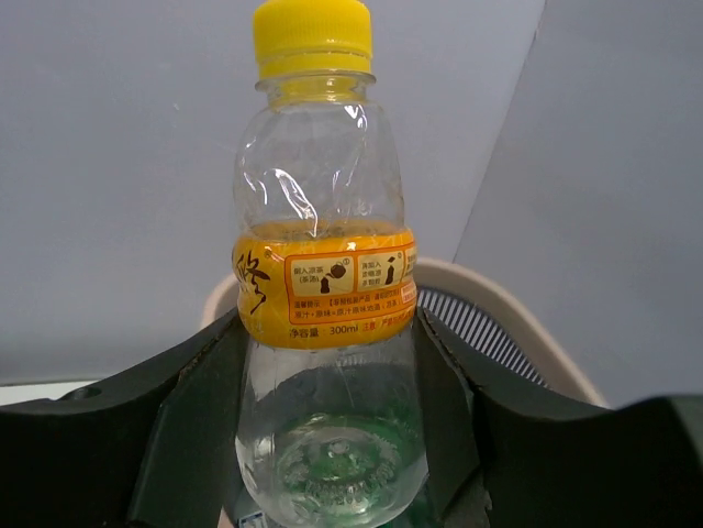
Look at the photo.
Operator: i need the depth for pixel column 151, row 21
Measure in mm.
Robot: roughly 428 millimetres
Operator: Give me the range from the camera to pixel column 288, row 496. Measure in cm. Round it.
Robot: roughly 13 centimetres
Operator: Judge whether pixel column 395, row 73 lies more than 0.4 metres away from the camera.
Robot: yes
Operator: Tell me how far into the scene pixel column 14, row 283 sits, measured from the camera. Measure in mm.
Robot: roughly 535 millimetres
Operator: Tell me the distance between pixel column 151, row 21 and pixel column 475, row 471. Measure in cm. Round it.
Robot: roughly 51 centimetres
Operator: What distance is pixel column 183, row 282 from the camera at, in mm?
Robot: roughly 601 millimetres
